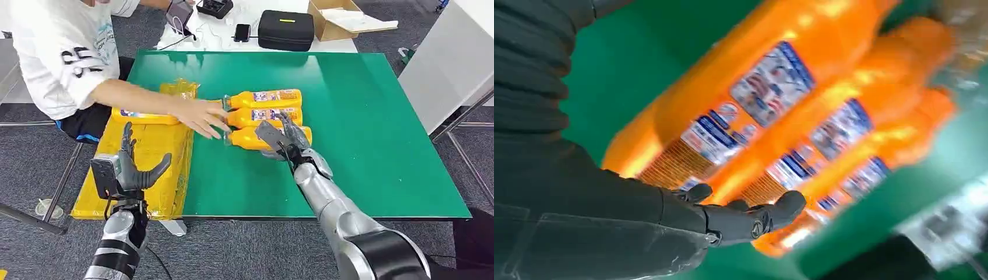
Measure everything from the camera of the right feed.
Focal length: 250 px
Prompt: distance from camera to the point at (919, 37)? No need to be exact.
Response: ~24 cm

